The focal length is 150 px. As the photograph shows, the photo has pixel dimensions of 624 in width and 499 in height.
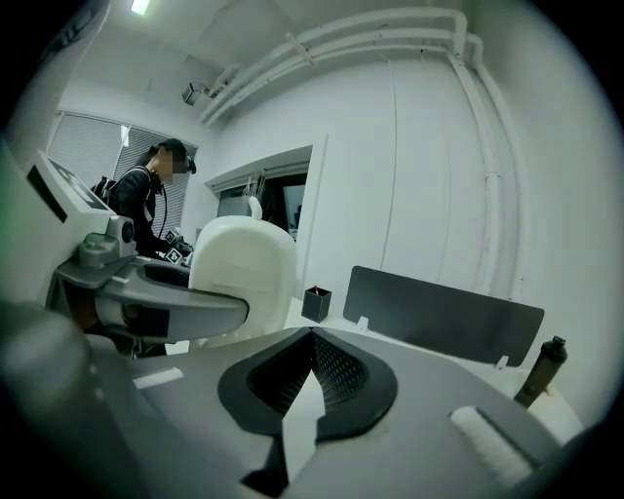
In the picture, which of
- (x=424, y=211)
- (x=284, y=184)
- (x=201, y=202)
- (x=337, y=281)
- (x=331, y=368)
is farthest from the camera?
(x=201, y=202)

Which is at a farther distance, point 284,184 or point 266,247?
point 284,184

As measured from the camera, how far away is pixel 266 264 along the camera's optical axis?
10.5cm

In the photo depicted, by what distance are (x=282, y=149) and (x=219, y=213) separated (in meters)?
1.838

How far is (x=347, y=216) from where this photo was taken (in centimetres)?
83.0

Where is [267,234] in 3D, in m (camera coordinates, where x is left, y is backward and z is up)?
(0.031, -0.099, 0.011)

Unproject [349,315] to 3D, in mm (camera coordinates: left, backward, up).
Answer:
(-154, -561, -265)

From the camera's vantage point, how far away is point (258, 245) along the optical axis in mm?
98

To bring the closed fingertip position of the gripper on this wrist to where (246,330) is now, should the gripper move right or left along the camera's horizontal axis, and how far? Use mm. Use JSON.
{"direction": "left", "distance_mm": 50}

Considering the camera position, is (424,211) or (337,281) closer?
(424,211)

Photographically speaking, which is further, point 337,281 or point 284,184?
point 284,184

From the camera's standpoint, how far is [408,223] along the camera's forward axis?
66.6cm

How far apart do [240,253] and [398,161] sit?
93.6 cm

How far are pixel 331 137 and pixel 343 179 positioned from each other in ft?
1.203

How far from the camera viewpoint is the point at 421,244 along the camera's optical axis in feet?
2.070

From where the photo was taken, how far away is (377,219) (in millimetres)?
743

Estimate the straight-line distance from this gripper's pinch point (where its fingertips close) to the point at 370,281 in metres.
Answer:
0.474

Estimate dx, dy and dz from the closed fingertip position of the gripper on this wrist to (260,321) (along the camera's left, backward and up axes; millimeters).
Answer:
(37, -10, -8)

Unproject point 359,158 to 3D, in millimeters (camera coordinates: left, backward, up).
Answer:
(-290, -792, 565)

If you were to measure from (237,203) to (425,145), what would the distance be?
226.6 cm

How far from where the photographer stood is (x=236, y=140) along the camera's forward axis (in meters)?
1.583

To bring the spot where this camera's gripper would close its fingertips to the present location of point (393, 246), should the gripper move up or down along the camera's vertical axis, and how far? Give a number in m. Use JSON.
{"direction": "up", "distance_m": 0.075}

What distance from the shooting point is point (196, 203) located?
2.028 m

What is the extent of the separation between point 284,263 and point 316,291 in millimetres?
548

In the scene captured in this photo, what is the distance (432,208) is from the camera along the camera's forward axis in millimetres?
601

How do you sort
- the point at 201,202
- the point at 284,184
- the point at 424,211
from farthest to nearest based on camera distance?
the point at 201,202 > the point at 284,184 > the point at 424,211

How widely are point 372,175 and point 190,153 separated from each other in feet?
9.084
